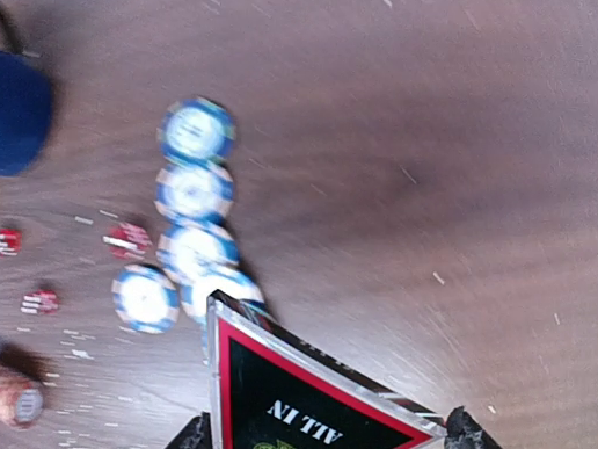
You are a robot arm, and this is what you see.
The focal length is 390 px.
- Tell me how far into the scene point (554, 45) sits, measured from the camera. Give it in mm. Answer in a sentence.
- The camera's distance to point (554, 45) comes out to 182mm.
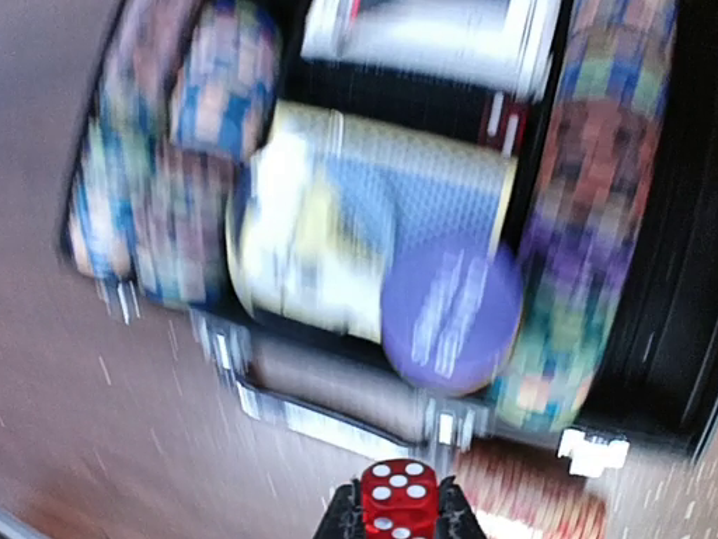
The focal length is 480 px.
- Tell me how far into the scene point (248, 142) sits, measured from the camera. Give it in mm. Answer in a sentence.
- The camera's distance to point (248, 142) comes out to 175mm.
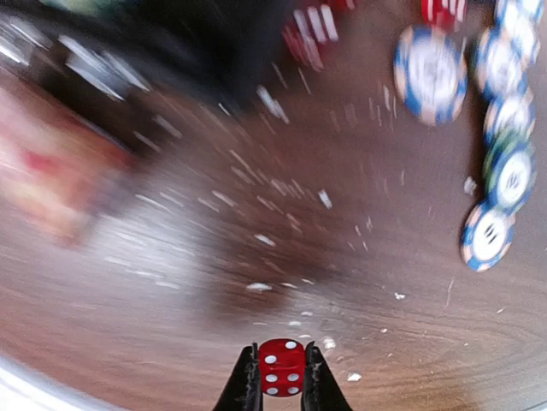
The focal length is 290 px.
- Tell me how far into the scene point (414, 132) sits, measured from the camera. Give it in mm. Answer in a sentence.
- The camera's distance to point (414, 132) comes out to 114mm.
